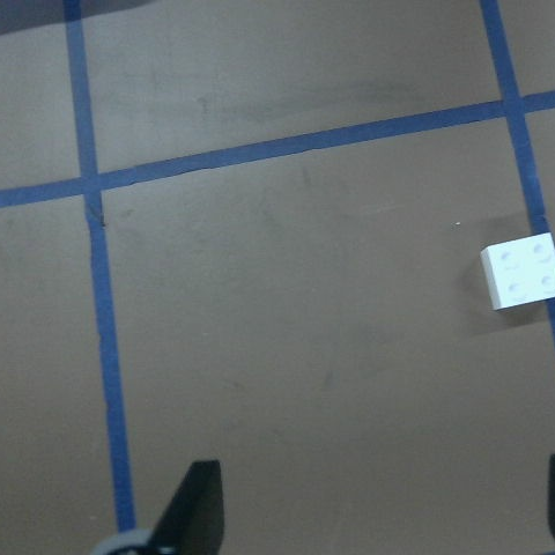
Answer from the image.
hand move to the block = Right: 76 mm, up: 54 mm and forward: 112 mm
